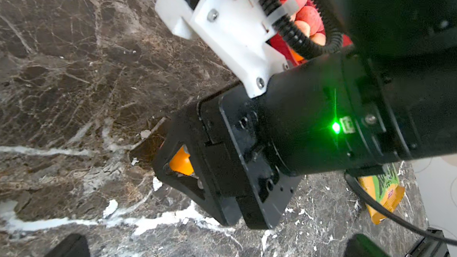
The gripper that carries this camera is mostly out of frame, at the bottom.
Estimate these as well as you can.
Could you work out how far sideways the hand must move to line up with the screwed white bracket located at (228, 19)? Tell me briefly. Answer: It comes to 0.8 cm right.
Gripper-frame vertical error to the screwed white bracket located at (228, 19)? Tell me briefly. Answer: Shift 5.7 cm up.
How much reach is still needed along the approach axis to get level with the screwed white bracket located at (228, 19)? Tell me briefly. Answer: The screwed white bracket located at (228, 19): 9.8 cm.
